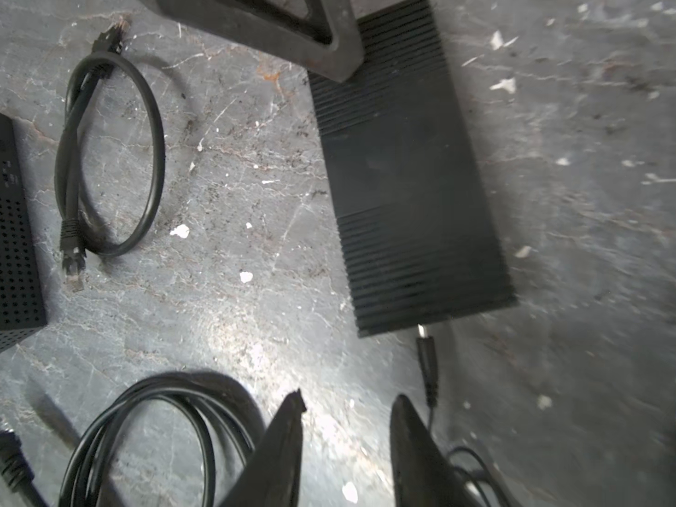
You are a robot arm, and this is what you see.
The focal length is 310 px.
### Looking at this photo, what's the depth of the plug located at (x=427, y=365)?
14.2 cm.

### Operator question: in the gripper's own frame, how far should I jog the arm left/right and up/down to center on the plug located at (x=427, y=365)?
Right: 3.8 cm, down: 2.8 cm.

